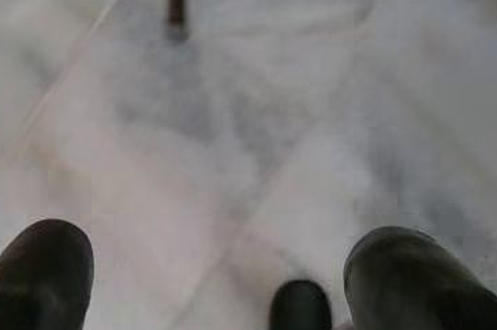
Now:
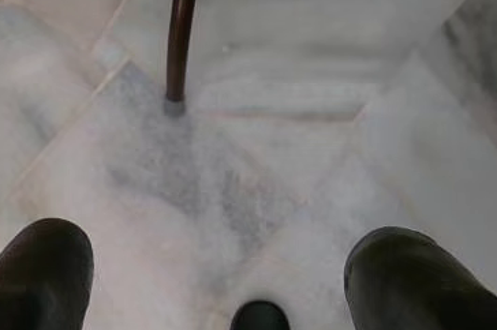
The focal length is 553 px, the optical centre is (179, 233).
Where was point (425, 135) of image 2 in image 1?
[434, 35]
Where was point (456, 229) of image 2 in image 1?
[475, 127]
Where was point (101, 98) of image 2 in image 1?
[101, 32]
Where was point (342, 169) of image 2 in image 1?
[353, 78]
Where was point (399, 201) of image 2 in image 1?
[415, 104]
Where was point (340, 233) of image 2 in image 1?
[356, 145]
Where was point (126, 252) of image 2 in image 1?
[143, 186]
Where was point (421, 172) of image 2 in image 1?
[434, 73]
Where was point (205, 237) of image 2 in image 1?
[222, 162]
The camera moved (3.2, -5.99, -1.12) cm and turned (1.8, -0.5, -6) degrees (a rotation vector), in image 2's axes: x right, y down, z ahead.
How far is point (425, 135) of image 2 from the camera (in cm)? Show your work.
In image 1: (434, 35)
Lens distortion: small
Without the rotation = (434, 35) rotated by (-1.8, 0.5, 6) degrees = (456, 81)
Parallax in y = 81 − 135 = -54 px
Pixels from centre = 81 − 233 = -152 px
Depth = (focal length × move down − pixels from centre × move ahead) ÷ parallax = (553 × (-5.99) − (-152) × (-1.12)) ÷ (-54) = (-3312.47 − 170.24) ÷ (-54) = -3482.71 ÷ (-54) = 64.5 cm
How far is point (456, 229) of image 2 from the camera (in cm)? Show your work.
In image 1: (475, 127)
Lens distortion: small
Without the rotation = (475, 127) rotated by (-1.8, 0.5, 6) degrees = (488, 176)
Parallax in y = 176 − 229 = -53 px
Pixels from centre = 176 − 233 = -57 px
Depth = (focal length × move down − pixels from centre × move ahead) ÷ parallax = (553 × (-5.99) − (-57) × (-1.12)) ÷ (-53) = (-3312.47 − 63.84) ÷ (-53) = -3376.31 ÷ (-53) = 63.7 cm
